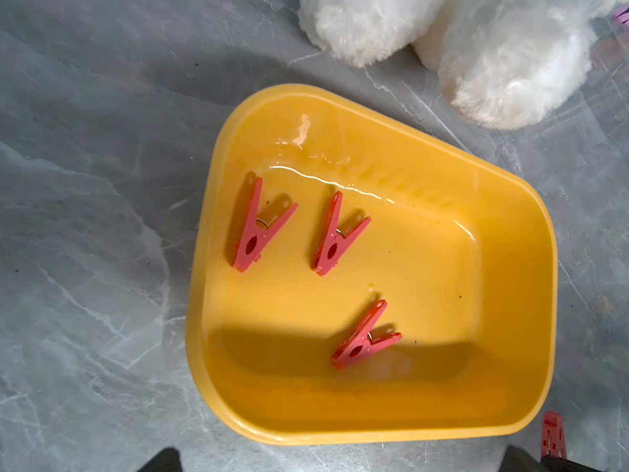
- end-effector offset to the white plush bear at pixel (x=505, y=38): Right: 7.9 centimeters, up: 11.4 centimeters and forward: 13.7 centimeters
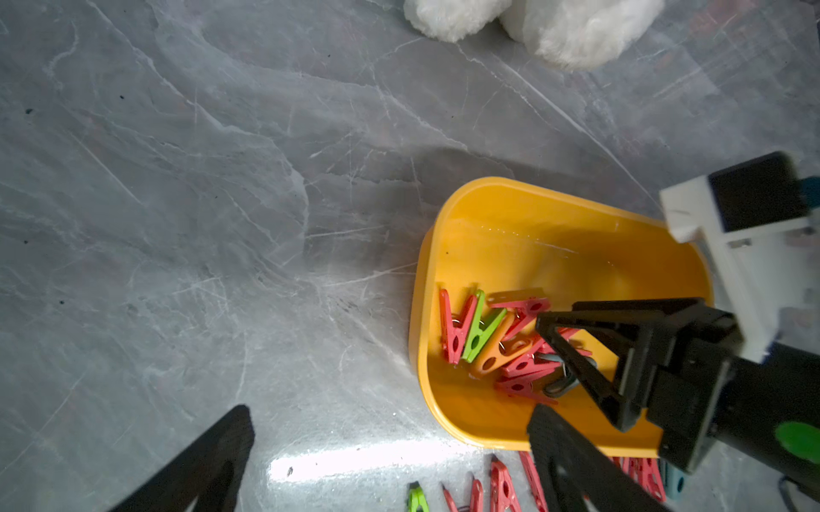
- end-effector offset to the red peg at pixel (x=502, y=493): Right: 8.5 centimeters, down: 17.4 centimeters and forward: 6.2 centimeters
